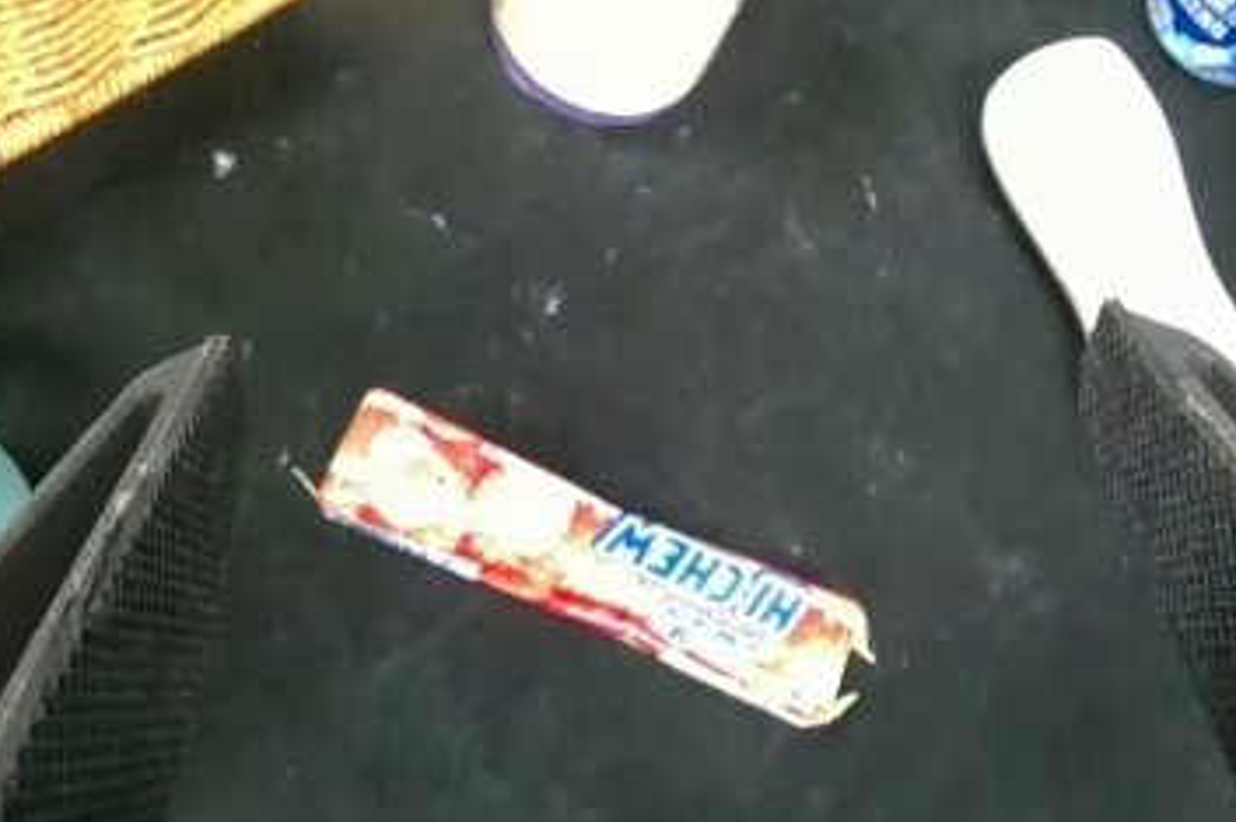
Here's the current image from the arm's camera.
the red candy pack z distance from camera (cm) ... 25.4
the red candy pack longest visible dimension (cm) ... 12.4
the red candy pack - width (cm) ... 2.7
